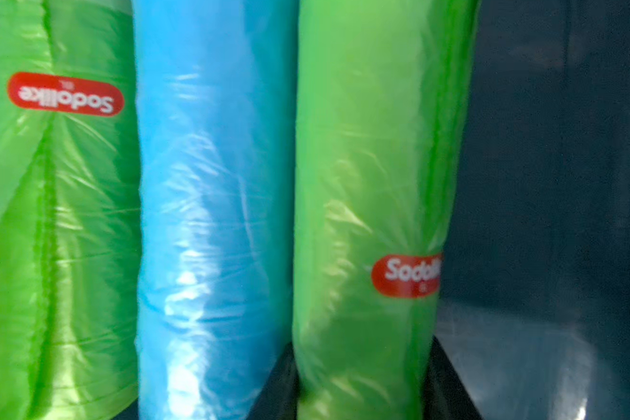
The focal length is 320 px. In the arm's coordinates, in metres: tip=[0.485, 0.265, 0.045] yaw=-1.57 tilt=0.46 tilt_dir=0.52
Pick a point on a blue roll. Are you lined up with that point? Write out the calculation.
Blue roll: at (209, 158)
Going straight down, the gripper lands at: (361, 369)
Error right in the picture ≈ -0.032 m
Error up in the picture ≈ 0.057 m
Picture right, in the arm's axes = (cos(yaw), sin(yaw)) = (cos(-1.57), sin(-1.57)) = (0.001, -1.000)
Picture up, in the arm's axes = (-sin(yaw), cos(yaw)) = (1.000, 0.001)
Move = error right × picture right + error up × picture up = -0.032 × (0.001, -1.000) + 0.057 × (1.000, 0.001) = (0.057, 0.032) m
Goal = tip + move = (0.485, 0.265) + (0.057, 0.032) = (0.542, 0.297) m
Distance to move = √(0.057² + 0.032²) = 0.065 m
Lined up (within 0.02 m)? 0.065 ≥ 0.02, so no
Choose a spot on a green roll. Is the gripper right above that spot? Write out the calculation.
Green roll: at (372, 132)
Going straight down, the gripper lands at: (361, 369)
Error right in the picture ≈ 0.006 m
Error up in the picture ≈ 0.062 m
Picture right, in the arm's axes = (cos(yaw), sin(yaw)) = (cos(-1.57), sin(-1.57)) = (0.001, -1.000)
Picture up, in the arm's axes = (-sin(yaw), cos(yaw)) = (1.000, 0.001)
Move = error right × picture right + error up × picture up = 0.006 × (0.001, -1.000) + 0.062 × (1.000, 0.001) = (0.062, -0.006) m
Goal = tip + move = (0.485, 0.265) + (0.062, -0.006) = (0.547, 0.259) m
Distance to move = √(0.062² + (-0.006)²) = 0.062 m
Lined up (within 0.02 m)? 0.062 ≥ 0.02, so no
